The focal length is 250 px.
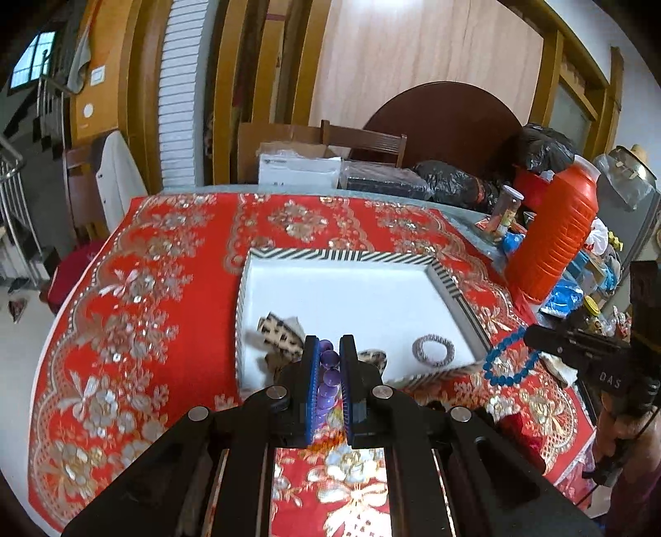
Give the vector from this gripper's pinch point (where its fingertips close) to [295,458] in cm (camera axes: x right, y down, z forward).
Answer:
(-3.4, 14.0, 6.8)

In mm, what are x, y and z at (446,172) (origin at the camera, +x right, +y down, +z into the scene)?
(474, -428, 902)

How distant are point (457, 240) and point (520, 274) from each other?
214mm

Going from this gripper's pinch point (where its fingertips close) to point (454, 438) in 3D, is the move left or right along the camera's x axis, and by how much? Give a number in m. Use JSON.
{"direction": "right", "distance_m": 0.035}

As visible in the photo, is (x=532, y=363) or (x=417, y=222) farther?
(x=417, y=222)

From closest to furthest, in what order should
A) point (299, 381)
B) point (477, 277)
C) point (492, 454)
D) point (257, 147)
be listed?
point (492, 454) < point (299, 381) < point (477, 277) < point (257, 147)

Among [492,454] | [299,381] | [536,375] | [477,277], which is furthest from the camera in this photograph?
[477,277]

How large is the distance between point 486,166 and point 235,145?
1.39 metres

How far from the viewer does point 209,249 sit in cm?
41.8

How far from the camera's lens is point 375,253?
420mm

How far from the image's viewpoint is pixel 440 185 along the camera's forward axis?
2.932 feet

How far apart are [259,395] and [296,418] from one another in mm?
15

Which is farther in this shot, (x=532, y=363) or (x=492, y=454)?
(x=532, y=363)

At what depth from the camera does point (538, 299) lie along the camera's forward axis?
0.41m

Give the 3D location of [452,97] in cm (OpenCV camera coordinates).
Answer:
(63.2, -93.3, 96.1)

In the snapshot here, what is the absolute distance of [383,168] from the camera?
35.55 inches

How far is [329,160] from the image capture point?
0.72 m

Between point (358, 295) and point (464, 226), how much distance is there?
533 mm

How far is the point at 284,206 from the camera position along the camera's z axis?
58.2cm

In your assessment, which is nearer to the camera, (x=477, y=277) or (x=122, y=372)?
(x=122, y=372)

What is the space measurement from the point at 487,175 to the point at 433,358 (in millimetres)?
1442

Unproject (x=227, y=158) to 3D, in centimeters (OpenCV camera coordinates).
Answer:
(-47.5, -54.2, 100.2)

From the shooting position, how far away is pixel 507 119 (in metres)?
1.01

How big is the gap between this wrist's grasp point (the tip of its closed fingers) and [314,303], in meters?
0.23

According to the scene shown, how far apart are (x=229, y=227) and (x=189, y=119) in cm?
80.6

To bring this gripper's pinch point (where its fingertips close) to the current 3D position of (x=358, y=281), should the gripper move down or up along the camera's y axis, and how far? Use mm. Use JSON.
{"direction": "up", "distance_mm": 28}

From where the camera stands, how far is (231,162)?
3.414 feet
